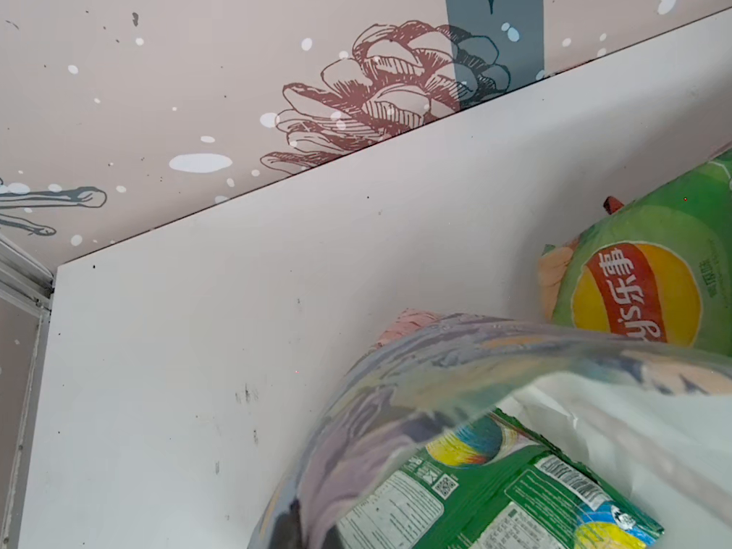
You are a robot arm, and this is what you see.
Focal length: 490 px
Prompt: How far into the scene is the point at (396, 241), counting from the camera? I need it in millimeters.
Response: I'd estimate 466 millimeters.

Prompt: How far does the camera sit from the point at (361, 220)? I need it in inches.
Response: Somewhere near 19 inches.

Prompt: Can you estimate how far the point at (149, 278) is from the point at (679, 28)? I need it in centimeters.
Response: Straight line: 58 centimeters.

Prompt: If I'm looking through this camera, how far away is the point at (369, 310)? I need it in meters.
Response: 0.44 meters or so.

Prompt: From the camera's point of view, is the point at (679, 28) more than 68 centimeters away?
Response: no

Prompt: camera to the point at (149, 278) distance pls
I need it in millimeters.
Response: It's about 515 millimeters away.

